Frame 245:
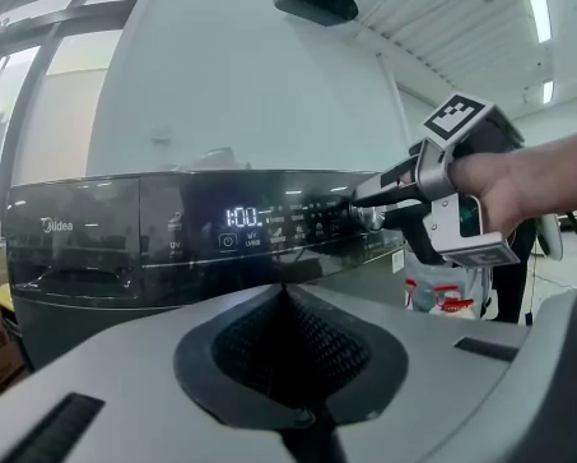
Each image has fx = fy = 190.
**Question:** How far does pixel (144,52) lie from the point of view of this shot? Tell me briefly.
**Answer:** Estimated at 672 millimeters.

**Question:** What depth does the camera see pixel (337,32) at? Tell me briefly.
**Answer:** About 1258 millimeters.

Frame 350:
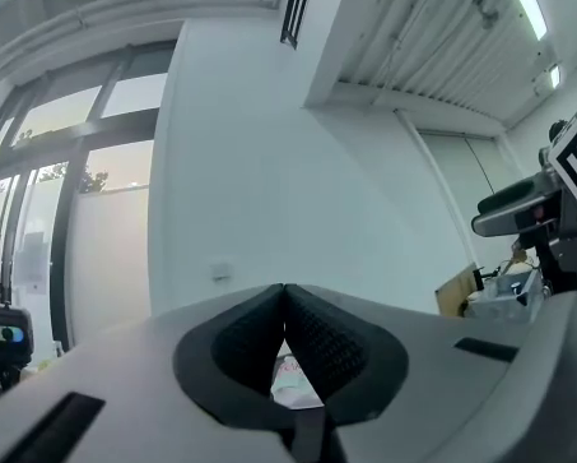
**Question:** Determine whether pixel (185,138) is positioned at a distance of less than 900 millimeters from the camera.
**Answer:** No

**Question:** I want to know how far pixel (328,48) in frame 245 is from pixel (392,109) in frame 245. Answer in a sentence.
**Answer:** They're about 880 millimeters apart.

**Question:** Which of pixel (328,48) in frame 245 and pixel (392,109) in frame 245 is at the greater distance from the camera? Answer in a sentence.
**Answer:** Pixel (392,109) in frame 245 sits farther back.

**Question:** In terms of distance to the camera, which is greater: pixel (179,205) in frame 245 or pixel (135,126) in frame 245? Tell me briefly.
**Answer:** Probably pixel (135,126) in frame 245.

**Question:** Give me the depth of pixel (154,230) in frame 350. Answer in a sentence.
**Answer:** It's 1000 millimeters away.

